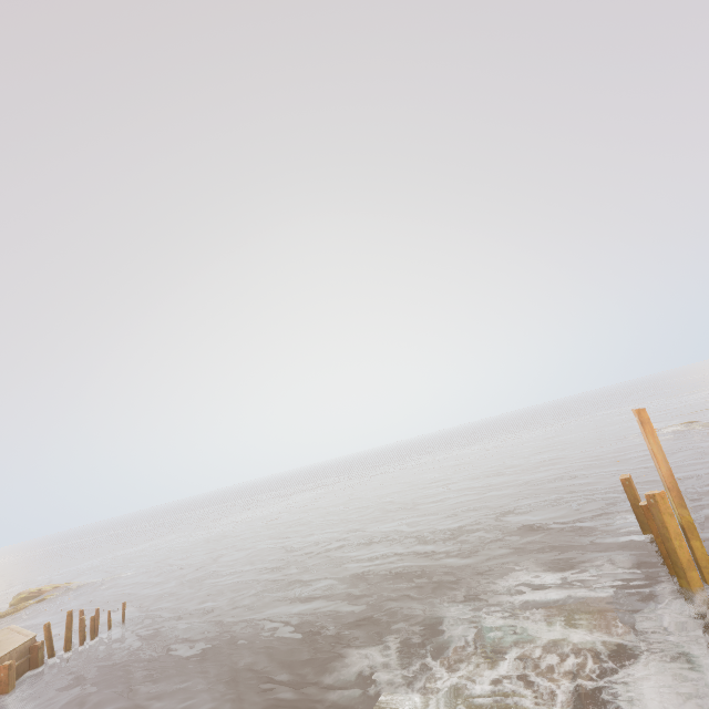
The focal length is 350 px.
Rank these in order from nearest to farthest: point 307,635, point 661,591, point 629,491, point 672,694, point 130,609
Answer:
point 672,694 → point 661,591 → point 629,491 → point 307,635 → point 130,609

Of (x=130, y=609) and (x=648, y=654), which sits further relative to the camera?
(x=130, y=609)

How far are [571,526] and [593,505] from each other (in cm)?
397

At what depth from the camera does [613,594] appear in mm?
12656

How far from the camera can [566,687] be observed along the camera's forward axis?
324 inches

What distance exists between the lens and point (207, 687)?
13609 millimetres

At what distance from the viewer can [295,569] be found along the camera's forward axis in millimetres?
26031

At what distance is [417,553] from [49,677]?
20741 mm

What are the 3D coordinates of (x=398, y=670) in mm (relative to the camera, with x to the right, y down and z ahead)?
(1432, 10351, 11602)

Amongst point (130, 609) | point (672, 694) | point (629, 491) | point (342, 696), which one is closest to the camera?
point (672, 694)

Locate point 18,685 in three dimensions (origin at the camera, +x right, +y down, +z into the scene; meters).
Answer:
(-15.50, 15.25, 16.34)

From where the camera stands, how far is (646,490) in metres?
23.0

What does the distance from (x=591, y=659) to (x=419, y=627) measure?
6.65m

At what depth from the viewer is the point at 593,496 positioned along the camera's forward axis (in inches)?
968

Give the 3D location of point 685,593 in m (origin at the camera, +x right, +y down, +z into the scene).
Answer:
(9.49, 6.85, 10.17)

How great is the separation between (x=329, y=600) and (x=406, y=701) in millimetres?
10897

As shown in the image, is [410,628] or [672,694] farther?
[410,628]

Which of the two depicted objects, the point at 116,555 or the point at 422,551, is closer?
the point at 422,551

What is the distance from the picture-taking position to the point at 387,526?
31828 millimetres

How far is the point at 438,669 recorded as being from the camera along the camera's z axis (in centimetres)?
1024

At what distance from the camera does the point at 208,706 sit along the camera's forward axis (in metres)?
12.4

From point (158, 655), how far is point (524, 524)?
21.6 meters

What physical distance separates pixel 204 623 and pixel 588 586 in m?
19.9
